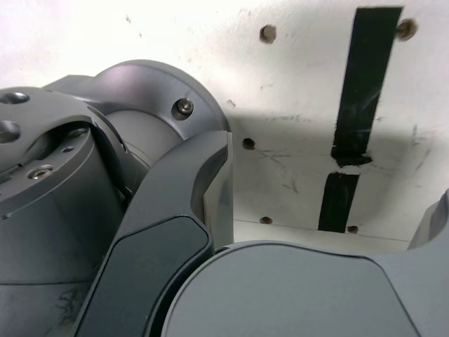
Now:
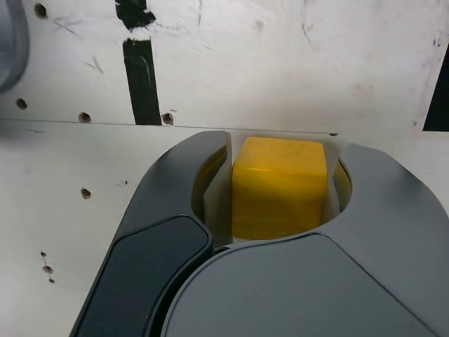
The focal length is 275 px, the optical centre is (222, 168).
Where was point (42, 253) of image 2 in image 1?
hidden
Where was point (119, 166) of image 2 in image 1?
hidden
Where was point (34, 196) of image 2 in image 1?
hidden
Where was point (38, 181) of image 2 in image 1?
hidden
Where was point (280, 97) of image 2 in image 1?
out of view
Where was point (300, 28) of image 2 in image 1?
out of view
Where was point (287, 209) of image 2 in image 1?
out of view
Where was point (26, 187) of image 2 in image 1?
hidden
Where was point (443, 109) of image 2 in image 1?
out of view
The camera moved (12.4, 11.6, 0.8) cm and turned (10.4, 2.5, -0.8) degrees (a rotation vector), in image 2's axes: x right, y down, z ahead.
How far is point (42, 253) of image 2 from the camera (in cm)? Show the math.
Match in image 1: hidden, so can't triangulate
Depth by eye: about 26.7 cm
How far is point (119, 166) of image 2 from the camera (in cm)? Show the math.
Match in image 1: hidden, so can't triangulate
Depth by eye: about 20.8 cm
